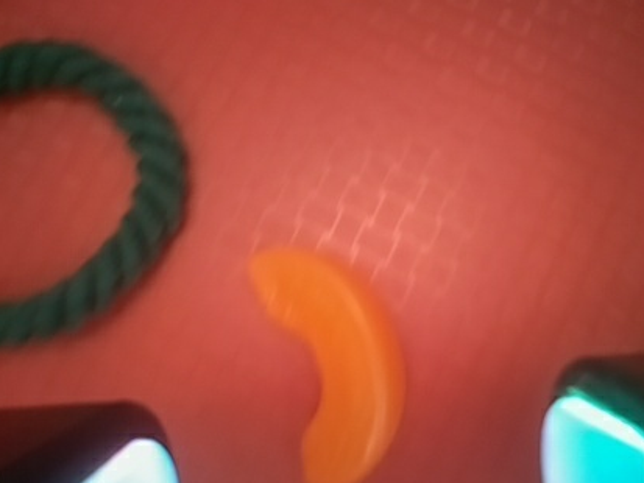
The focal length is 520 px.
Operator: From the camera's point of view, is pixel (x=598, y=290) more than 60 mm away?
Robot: Yes
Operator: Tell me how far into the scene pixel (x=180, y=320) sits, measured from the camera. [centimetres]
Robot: 13.5 cm
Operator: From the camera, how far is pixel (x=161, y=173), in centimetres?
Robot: 13.2 cm
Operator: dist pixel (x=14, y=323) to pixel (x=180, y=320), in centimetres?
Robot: 3.9 cm
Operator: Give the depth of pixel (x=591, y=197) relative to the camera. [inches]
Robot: 5.3 in
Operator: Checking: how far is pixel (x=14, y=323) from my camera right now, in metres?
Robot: 0.127 m
